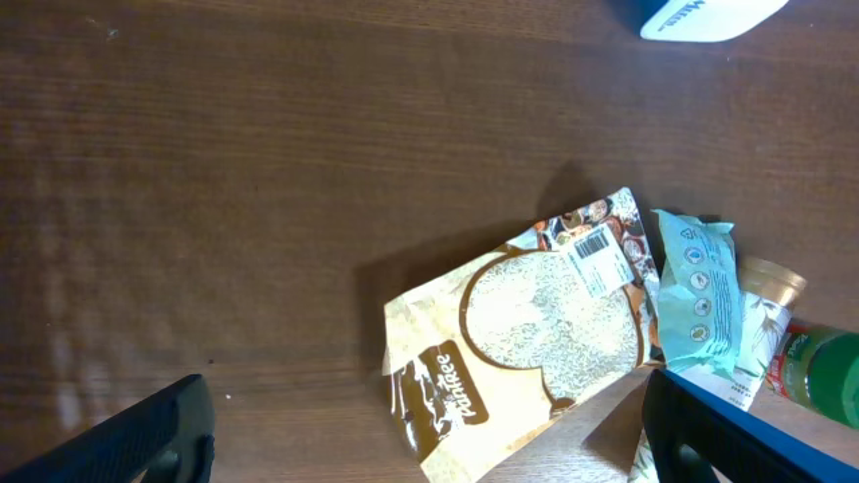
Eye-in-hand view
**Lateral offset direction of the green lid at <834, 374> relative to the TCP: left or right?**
right

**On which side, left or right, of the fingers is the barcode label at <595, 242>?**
right

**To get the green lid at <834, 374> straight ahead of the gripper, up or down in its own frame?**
down

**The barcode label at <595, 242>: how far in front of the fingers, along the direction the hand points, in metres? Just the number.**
0.228

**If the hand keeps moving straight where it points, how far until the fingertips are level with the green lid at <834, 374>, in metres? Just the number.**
0.160

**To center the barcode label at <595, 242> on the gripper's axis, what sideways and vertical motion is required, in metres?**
0.125 right, 0.074 down

